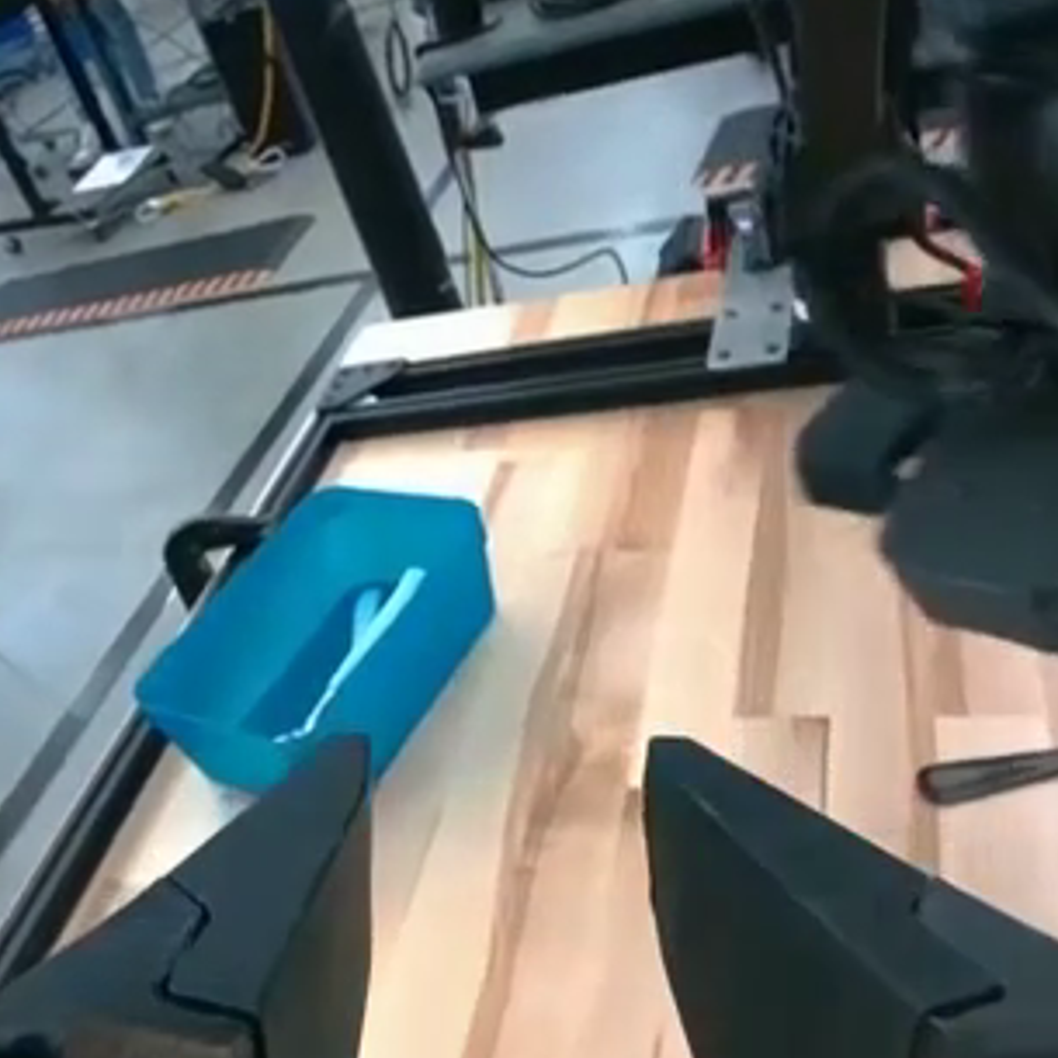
The handle seen at <979, 778> is how far from the blue bin seen at <272, 657> in cm?
Answer:
37.5 cm
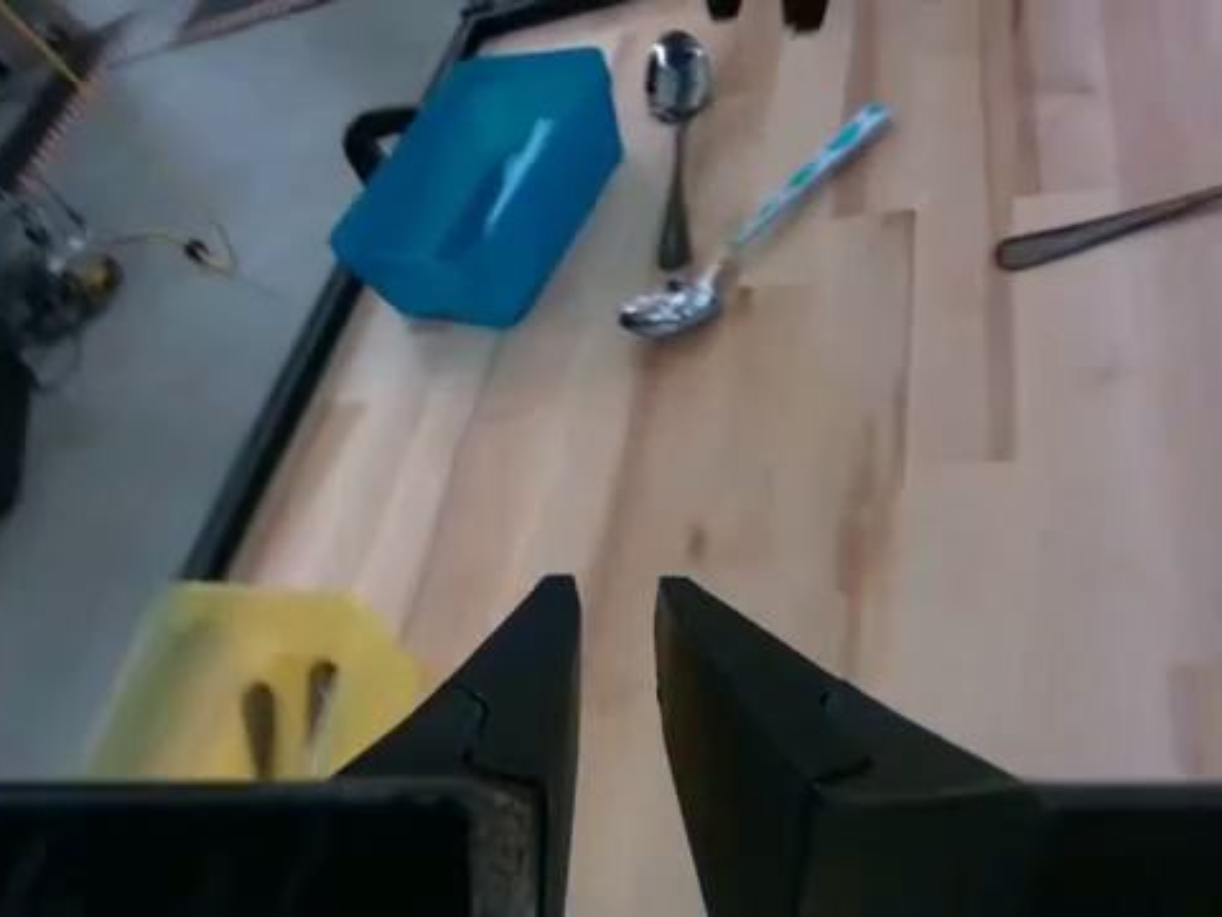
The light-blue-handled utensil seen at <673, 309> is how far from the blue bin seen at <464, 220> in cm?
Answer:
21.4 cm
